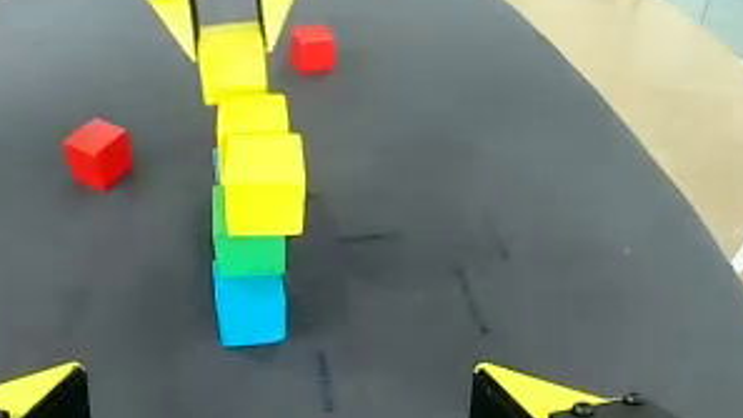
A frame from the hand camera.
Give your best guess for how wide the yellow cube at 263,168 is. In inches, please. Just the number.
1.2
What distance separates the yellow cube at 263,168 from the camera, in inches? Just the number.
7.9
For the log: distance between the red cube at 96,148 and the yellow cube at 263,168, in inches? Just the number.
6.0
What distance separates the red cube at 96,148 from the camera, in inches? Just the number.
12.0
